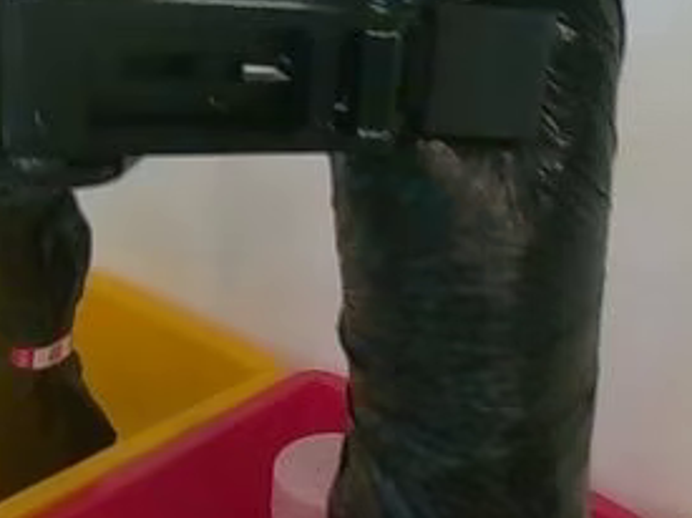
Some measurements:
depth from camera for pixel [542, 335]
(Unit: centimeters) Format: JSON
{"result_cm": 15.4}
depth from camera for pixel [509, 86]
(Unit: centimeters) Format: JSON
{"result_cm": 14.0}
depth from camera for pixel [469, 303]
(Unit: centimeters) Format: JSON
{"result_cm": 15.2}
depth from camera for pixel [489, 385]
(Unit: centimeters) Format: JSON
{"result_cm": 15.5}
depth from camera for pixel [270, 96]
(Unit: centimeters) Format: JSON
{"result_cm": 12.8}
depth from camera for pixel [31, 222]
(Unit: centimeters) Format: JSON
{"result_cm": 38.9}
